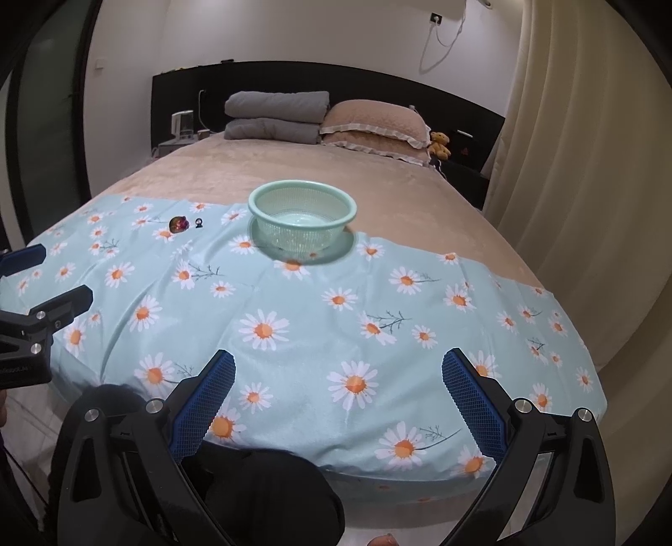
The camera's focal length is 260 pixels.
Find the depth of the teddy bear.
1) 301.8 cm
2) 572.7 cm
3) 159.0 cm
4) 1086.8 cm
3) 159.0 cm
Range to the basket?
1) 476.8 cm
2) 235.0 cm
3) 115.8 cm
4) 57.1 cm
4) 57.1 cm
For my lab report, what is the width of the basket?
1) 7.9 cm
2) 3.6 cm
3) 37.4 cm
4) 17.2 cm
4) 17.2 cm
